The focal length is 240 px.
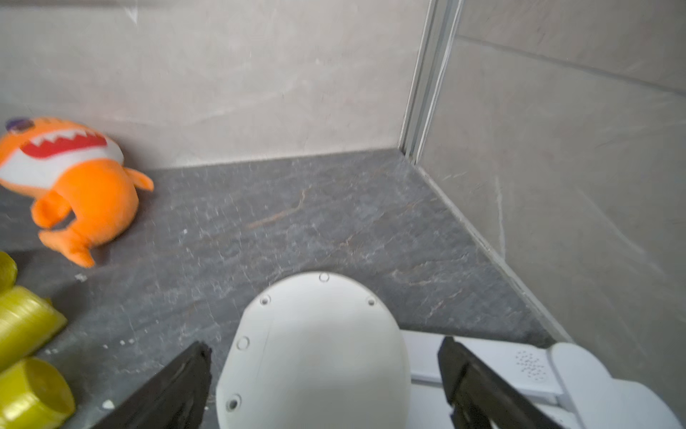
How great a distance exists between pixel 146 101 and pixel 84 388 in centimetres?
36.1

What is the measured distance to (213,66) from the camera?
36.5cm

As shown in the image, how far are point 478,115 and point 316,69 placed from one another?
0.875ft

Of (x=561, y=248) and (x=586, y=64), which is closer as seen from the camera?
(x=586, y=64)

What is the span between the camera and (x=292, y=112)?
0.428 m

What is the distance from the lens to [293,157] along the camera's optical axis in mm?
460

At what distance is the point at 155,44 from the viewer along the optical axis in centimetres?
33.7

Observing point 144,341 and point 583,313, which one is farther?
point 583,313

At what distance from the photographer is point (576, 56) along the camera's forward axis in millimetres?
248

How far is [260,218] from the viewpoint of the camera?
0.338m

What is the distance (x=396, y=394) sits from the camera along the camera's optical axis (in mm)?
149

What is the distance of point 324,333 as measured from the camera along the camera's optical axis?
0.580ft

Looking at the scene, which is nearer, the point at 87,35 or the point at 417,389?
the point at 417,389

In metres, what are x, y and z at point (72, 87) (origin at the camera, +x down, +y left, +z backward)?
(-0.175, 0.378, -0.351)

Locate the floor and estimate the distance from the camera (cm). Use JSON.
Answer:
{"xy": [297, 222], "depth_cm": 33.4}

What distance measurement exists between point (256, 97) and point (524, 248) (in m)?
0.454

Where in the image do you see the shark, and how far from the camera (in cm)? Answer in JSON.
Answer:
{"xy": [85, 192], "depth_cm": 27.9}

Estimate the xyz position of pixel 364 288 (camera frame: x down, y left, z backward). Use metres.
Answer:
(0.057, -0.028, -0.201)

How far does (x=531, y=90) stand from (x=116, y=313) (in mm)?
516
